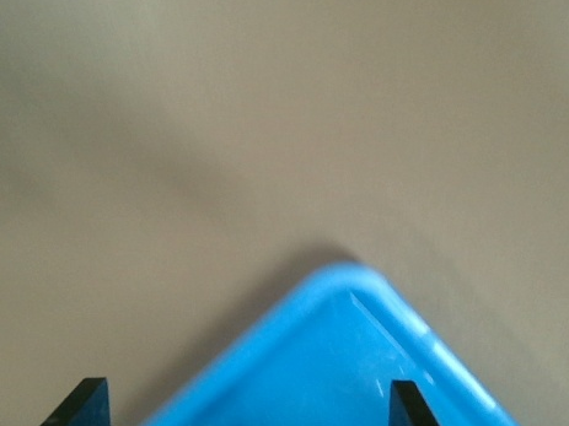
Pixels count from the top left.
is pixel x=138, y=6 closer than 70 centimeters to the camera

yes

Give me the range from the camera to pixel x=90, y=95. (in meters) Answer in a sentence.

Looking through the camera, pixel x=90, y=95 is about 0.302 meters away.

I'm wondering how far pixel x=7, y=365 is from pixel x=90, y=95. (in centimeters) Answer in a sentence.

The estimated distance from pixel x=7, y=365 to pixel x=90, y=95 is 19.1 centimeters.

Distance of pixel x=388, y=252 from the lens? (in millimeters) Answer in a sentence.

The depth of pixel x=388, y=252 is 323 millimeters.

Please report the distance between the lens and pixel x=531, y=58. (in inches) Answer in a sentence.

In camera coordinates, pixel x=531, y=58 has a depth of 12.4 inches.

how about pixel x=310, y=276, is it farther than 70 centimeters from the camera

no

